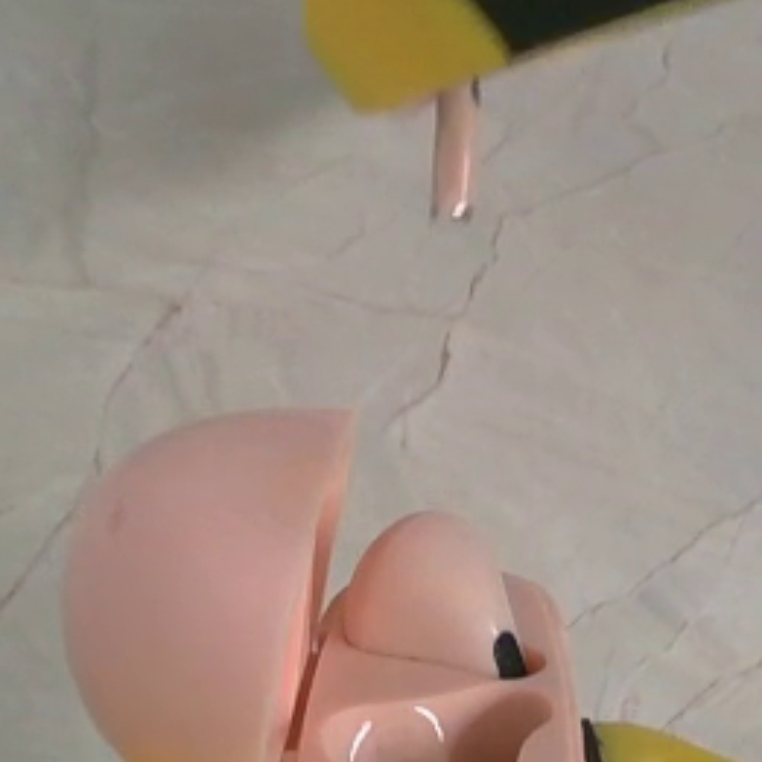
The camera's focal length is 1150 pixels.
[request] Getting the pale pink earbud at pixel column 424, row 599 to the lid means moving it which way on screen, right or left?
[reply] left
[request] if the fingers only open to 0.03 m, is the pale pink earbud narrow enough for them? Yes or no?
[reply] yes
